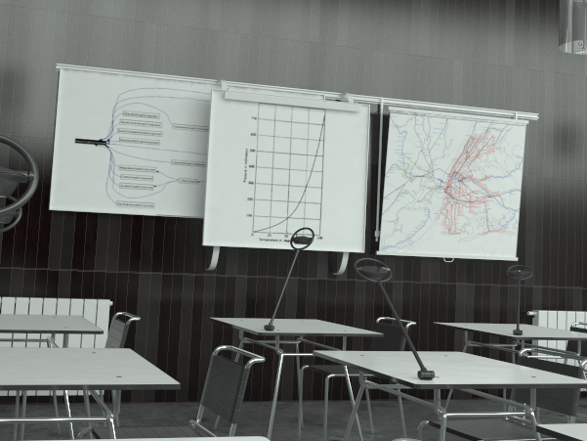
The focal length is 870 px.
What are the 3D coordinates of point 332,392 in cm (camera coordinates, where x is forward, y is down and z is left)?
(640, 125, -28)

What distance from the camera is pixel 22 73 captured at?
5690 millimetres

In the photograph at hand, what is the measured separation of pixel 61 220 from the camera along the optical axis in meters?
5.73

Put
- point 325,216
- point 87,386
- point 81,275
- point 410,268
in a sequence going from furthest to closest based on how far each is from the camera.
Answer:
point 410,268 > point 325,216 > point 81,275 > point 87,386

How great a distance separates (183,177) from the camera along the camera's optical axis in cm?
600

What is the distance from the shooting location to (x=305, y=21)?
6.43 m

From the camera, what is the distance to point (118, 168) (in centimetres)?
584

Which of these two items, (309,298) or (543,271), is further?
(543,271)

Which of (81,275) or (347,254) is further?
(347,254)

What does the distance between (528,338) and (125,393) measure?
269 cm

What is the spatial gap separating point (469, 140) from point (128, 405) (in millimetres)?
3186

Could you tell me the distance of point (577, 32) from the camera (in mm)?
4650

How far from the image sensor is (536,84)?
7.09 m

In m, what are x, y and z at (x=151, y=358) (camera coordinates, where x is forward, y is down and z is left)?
(5.94, 0.94, 0.97)

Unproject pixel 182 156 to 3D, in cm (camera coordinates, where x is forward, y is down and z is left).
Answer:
(600, -44, 78)

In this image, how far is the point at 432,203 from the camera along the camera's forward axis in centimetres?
659

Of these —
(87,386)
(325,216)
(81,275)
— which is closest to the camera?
(87,386)

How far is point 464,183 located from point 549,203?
87 cm

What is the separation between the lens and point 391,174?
254 inches

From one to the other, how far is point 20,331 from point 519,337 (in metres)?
2.62

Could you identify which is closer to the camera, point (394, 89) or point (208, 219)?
point (208, 219)

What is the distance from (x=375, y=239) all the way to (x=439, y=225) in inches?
19.9

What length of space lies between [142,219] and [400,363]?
9.91 feet
